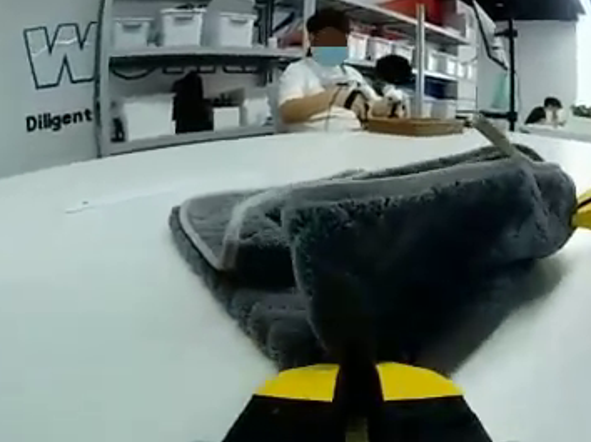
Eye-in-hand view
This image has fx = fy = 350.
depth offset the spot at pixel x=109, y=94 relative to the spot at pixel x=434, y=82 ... -1.96 m
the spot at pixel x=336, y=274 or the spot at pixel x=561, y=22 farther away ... the spot at pixel x=561, y=22
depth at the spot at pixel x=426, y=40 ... 4.00 m
